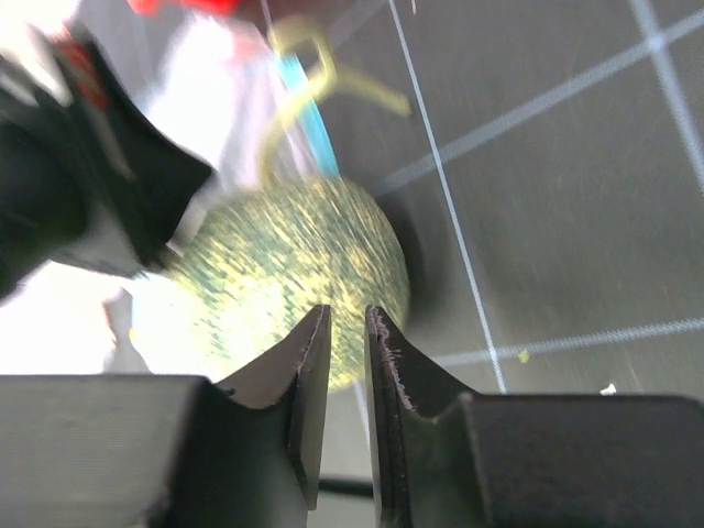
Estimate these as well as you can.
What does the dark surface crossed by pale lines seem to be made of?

Tile, or something tile-like

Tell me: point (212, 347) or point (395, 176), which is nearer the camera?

point (212, 347)

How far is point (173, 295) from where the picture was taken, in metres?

0.193 m

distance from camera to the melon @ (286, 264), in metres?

0.187 m

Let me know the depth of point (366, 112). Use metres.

0.273 m

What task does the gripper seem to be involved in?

It seems to be reaching for the round, speckled object in front of it.

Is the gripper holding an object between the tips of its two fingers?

No, the gap is empty.

